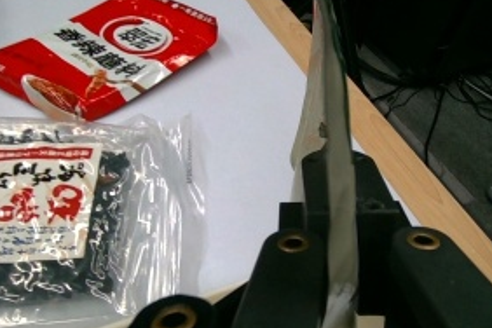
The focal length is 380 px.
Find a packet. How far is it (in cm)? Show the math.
Pixel: (77, 70)
Edge pixels: (11, 91), (197, 10)
Apparent span = √((197 − 11)² + (91 − 10)²) = 203 px
Real span ≈ 21.4 cm
Distance = focal length × real span ÷ apparent span = 380 × 21.4 ÷ 203 = 40.1 cm
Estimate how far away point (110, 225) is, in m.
0.266
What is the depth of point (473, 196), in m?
1.361
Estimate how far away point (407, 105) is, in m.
1.639
